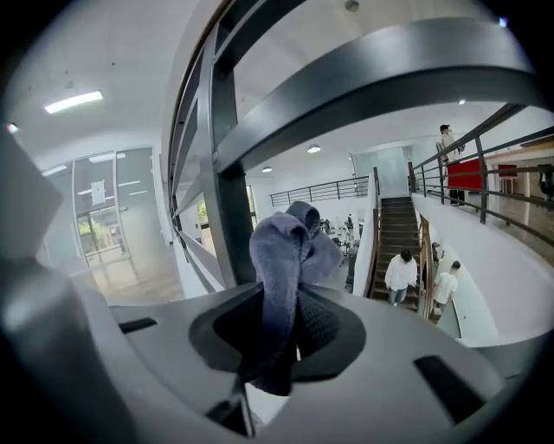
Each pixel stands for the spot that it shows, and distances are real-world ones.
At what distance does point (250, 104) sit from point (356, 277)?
513.5 cm

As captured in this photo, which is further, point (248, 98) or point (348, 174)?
point (348, 174)

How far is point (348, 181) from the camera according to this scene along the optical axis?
558.3cm

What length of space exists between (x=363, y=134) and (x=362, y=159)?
72.06 inches

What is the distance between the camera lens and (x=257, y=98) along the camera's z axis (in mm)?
2991

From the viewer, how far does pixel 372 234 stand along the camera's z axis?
2.953 meters

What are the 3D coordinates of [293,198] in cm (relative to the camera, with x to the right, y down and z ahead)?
(90.2, -125.7, 778.4)

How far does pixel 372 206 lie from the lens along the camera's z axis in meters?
3.129

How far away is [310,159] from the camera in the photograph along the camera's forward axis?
21.623 feet

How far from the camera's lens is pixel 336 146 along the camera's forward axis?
530.8 centimetres

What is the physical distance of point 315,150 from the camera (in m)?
4.739

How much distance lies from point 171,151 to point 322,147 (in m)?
6.651

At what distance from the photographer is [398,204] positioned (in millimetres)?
3789

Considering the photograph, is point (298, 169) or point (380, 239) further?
point (298, 169)

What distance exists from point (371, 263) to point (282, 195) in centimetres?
642.0

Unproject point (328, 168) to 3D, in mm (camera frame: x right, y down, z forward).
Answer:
(2545, -2539, 6128)

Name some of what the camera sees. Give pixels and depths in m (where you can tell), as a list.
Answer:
- staircase [398, 230]: 3.242 m
- post [229, 218]
- grey-blue cloth [287, 252]
